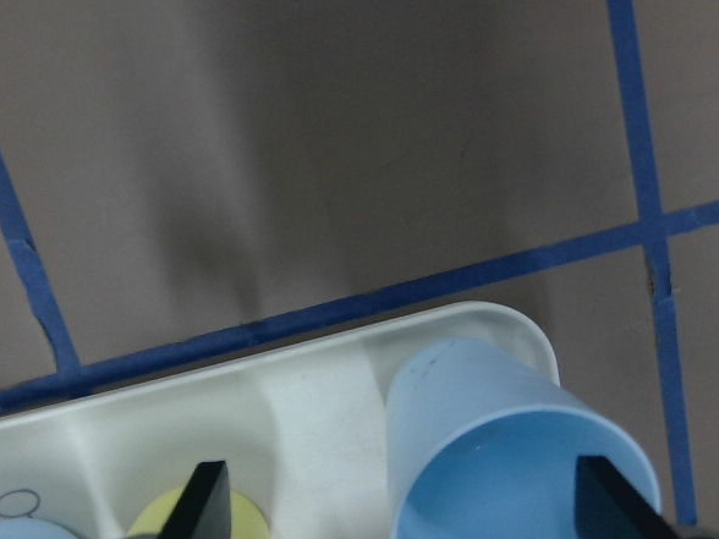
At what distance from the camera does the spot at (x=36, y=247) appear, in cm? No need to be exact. approx. 21 cm
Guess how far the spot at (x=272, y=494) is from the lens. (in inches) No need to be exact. approx. 10 in
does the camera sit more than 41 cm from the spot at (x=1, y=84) no
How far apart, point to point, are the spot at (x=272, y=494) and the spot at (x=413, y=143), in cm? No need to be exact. approx. 16 cm
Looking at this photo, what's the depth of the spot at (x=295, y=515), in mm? approx. 245 mm
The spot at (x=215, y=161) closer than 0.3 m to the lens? yes
